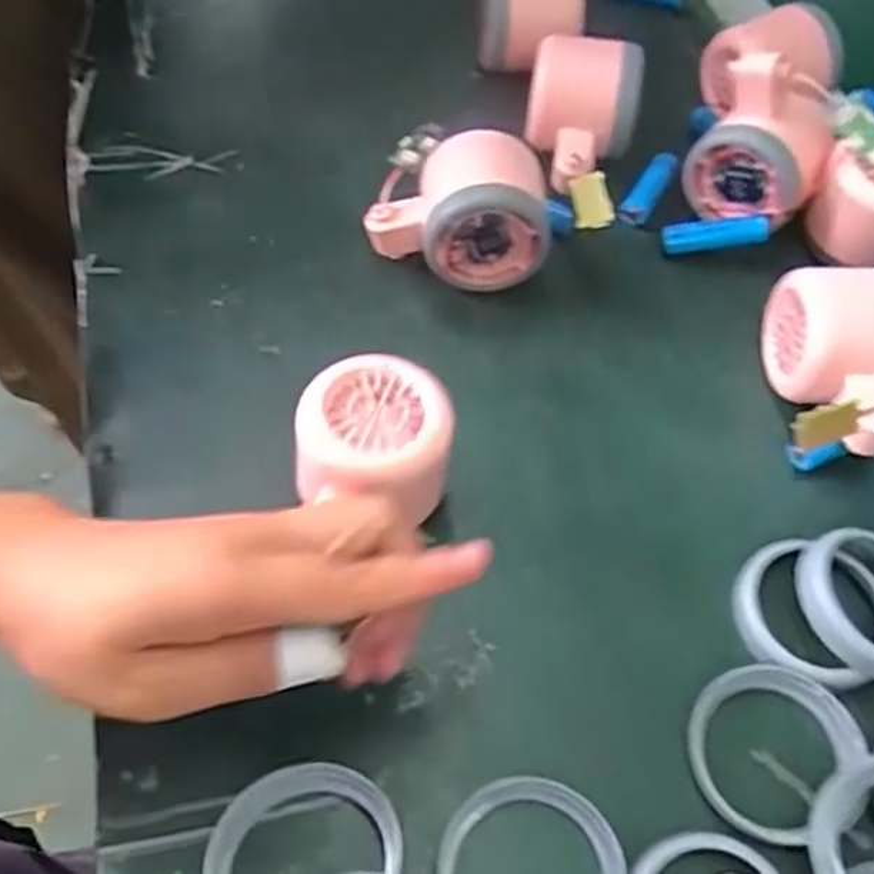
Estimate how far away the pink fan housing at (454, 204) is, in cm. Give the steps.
Edges: (363, 219), (549, 219)
Actual span ≈ 9.0 cm
Span in pixels = 549 - 363 = 186 px
Focal length ≈ 860 px
Distance = focal length * actual span / span in pixels = 860 * 9.0 / 186 = 41.6 cm
